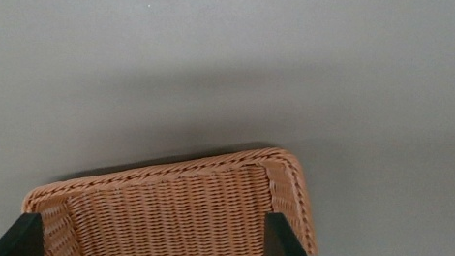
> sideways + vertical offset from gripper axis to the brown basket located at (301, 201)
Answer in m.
0.154 to the right; 0.105 down
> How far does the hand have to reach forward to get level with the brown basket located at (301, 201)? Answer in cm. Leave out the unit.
26.6
